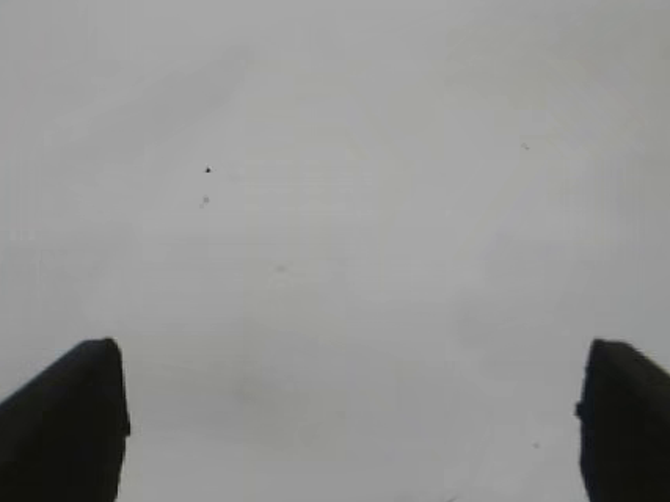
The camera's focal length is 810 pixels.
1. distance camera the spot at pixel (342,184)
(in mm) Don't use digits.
four hundred twenty-seven millimetres
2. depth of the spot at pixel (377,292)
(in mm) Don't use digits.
three hundred ninety-two millimetres
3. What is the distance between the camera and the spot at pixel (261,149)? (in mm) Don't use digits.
four hundred forty-one millimetres
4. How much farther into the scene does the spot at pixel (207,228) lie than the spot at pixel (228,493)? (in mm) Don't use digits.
seventy millimetres
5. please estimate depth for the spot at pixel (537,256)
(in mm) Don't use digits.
three hundred ninety-nine millimetres
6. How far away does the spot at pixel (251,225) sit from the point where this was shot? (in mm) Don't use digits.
four hundred fifteen millimetres
